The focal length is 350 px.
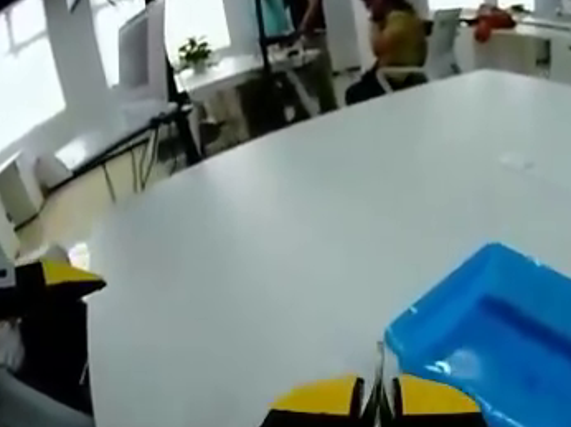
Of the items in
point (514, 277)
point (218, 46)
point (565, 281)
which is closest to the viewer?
point (565, 281)

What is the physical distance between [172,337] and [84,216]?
301.8cm

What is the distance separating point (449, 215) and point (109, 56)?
14.403 ft

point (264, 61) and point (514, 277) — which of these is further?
point (264, 61)

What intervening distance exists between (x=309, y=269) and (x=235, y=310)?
0.278ft

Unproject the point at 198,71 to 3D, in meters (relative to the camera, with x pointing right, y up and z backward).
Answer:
(-0.774, 1.152, -2.692)

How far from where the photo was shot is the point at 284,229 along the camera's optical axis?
41.4 cm

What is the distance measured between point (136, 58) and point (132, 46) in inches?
1.74

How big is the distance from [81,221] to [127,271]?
2.798m

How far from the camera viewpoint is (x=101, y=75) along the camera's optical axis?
358.3 cm

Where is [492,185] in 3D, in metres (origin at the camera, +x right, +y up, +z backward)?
(0.255, 0.035, -0.378)

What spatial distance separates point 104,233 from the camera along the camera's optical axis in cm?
54.8

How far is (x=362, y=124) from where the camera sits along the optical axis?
2.164ft

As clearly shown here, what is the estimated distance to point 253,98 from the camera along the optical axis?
268.2 centimetres

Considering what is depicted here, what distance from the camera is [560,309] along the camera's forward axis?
18.4 centimetres

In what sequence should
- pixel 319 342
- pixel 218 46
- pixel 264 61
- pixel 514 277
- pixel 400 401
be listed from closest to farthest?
pixel 400 401, pixel 514 277, pixel 319 342, pixel 264 61, pixel 218 46

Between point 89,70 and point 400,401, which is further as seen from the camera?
point 89,70

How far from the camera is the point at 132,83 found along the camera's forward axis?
784 millimetres

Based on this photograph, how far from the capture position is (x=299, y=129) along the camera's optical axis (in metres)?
0.714

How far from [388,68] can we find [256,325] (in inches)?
70.33

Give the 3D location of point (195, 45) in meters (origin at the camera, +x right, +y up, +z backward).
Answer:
(-0.867, 1.443, -2.766)

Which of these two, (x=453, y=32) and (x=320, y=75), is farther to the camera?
(x=320, y=75)

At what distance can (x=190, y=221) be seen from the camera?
49.4cm
